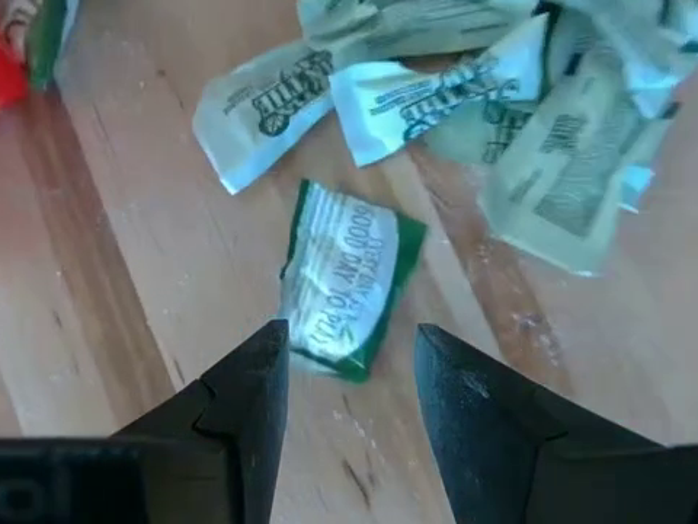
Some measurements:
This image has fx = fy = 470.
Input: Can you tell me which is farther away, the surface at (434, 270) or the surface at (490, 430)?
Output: The surface at (434, 270)
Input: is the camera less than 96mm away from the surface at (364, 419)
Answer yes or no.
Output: No
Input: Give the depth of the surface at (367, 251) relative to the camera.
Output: About 134mm
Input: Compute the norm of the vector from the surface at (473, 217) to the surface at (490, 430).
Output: About 77mm
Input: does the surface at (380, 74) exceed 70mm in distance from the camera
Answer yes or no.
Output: Yes
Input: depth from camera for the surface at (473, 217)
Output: About 137mm
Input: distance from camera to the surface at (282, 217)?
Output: About 135mm
